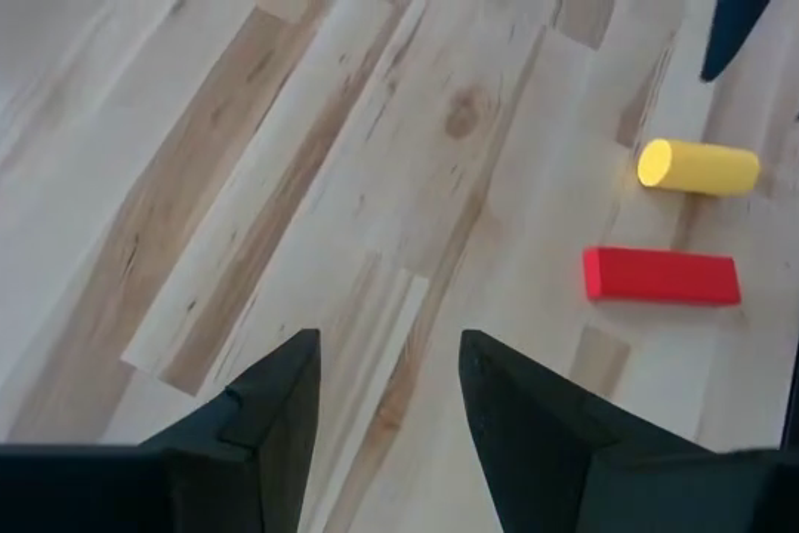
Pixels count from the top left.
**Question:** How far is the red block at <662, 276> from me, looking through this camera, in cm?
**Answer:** 28.1 cm

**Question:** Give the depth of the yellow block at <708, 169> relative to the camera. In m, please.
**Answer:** 0.290 m

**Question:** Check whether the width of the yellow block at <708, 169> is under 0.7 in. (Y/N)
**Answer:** N

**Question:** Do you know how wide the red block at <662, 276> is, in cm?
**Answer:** 3.1 cm

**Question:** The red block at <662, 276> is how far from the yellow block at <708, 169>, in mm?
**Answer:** 74 mm

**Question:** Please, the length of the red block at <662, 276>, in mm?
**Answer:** 93 mm

